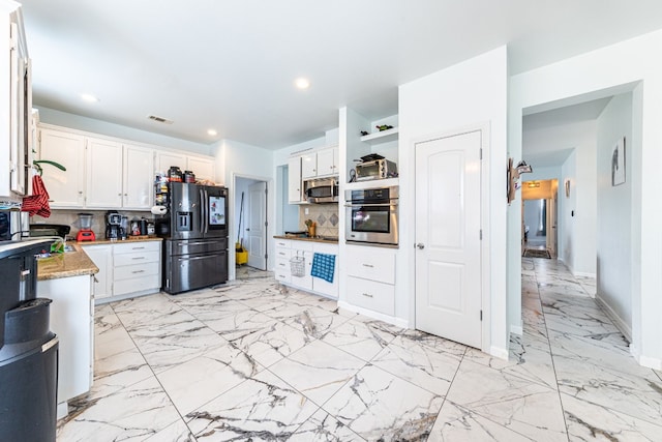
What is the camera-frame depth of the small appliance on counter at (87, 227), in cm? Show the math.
Edges: (85, 212), (85, 241)
Actual span parallel to the image plane ≈ 41.5 cm
Apparent span = 241 - 212 = 29 px
Focal length ≈ 260 px
Depth = focal length * actual span / apparent span = 260 * 41.5 / 29 = 372.1 cm
